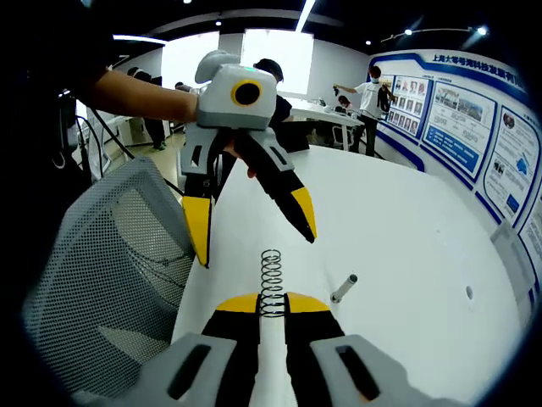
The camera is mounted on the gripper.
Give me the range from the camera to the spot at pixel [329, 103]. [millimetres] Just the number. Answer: 3867
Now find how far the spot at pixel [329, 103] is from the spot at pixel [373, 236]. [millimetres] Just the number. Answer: 4671
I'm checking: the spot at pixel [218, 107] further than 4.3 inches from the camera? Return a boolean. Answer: true
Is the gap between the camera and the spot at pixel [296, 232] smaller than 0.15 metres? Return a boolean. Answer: false
